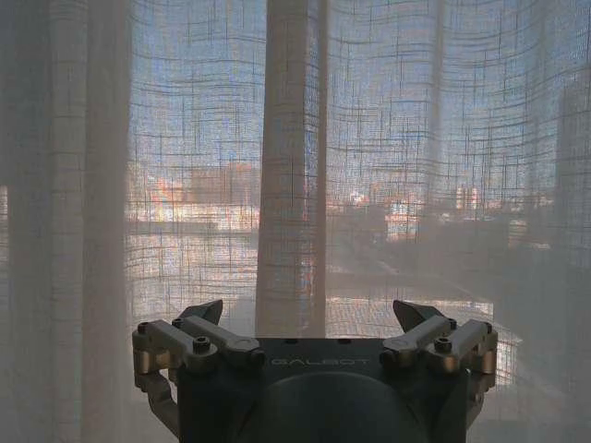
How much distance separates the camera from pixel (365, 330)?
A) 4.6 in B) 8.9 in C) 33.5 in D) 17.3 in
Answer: D)
